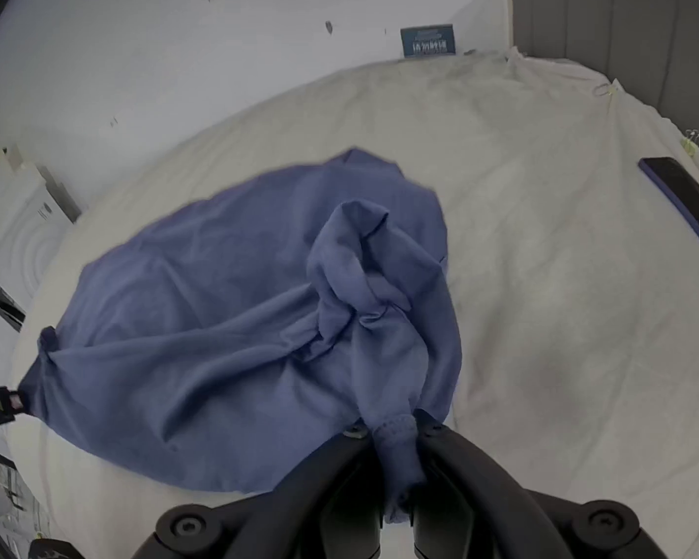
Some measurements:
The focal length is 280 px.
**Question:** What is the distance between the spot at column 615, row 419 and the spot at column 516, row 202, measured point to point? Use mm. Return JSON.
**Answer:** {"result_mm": 176}

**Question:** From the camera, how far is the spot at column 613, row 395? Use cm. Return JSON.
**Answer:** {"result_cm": 9.8}

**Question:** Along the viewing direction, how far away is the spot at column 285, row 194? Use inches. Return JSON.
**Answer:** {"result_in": 10.0}

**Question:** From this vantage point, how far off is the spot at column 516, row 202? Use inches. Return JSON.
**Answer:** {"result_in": 7.6}

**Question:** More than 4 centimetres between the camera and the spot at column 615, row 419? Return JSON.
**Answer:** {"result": true}

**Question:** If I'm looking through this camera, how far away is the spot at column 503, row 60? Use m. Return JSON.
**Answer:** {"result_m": 0.472}

